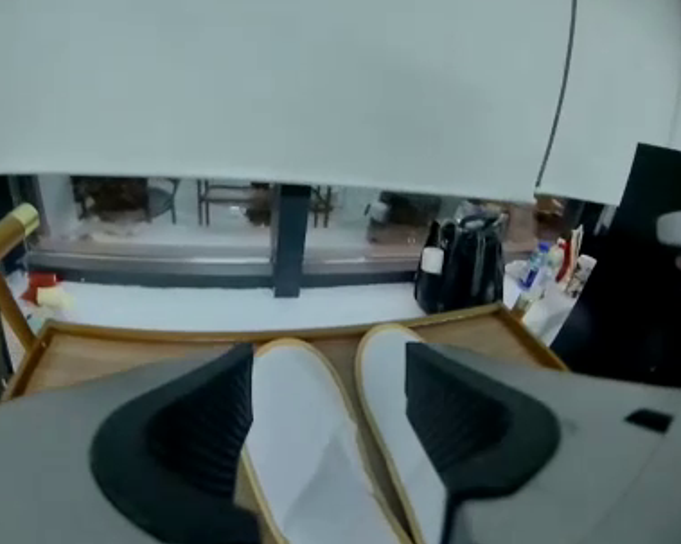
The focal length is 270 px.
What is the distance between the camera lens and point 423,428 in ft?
0.30

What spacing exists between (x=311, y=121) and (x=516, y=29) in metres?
0.65

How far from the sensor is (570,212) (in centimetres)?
136.0

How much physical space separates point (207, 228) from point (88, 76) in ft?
2.31

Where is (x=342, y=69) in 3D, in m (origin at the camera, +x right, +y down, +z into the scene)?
(0.008, -0.420, 0.464)

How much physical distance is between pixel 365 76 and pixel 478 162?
42.1cm

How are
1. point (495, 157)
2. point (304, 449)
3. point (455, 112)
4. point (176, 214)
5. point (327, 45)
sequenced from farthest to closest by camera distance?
1. point (176, 214)
2. point (495, 157)
3. point (455, 112)
4. point (327, 45)
5. point (304, 449)

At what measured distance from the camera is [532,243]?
4.615ft

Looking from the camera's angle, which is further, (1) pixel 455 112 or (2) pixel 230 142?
(1) pixel 455 112

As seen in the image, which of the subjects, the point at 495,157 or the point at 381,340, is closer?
the point at 381,340

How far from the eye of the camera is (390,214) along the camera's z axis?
3.646ft

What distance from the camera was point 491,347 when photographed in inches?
14.49

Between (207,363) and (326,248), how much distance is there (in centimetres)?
95.0

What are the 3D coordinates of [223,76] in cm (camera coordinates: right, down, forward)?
(-23.0, -37.4, 41.2)

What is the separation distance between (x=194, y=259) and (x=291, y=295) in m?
0.34

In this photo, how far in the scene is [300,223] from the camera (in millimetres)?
693

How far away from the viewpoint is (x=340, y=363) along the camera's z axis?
320 millimetres

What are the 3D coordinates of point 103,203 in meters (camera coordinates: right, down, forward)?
(-1.063, -0.257, 0.945)

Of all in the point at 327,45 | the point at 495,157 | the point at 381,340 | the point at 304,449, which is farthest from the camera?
the point at 495,157

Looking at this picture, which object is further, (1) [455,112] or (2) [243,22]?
(1) [455,112]

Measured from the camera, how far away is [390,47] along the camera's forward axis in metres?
0.46

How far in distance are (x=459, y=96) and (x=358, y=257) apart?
62.7 centimetres

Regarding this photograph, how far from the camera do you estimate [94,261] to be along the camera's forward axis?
2.231 feet
